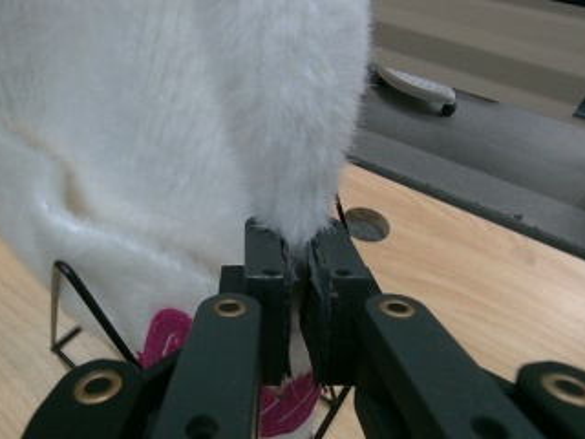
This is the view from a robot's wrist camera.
Q1. How far into the scene is the fur at x=172, y=138, counting from the camera, in centimetres? Tell me briefly.
A1. Its depth is about 12.5 centimetres.

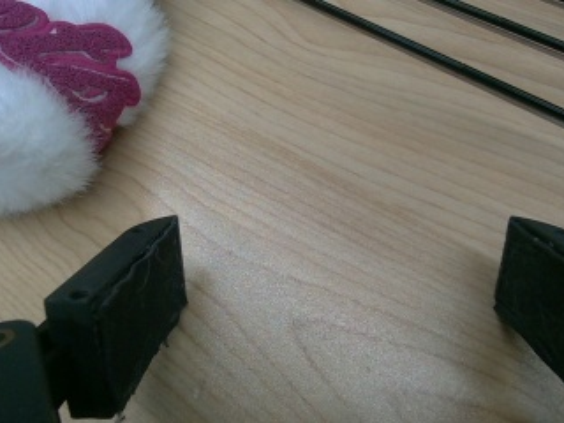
Q2. How far into the scene is the red lettering at x=46, y=53, counting from the camera, in centimetres? Tell me briefly.
A2. Its depth is about 10.2 centimetres.

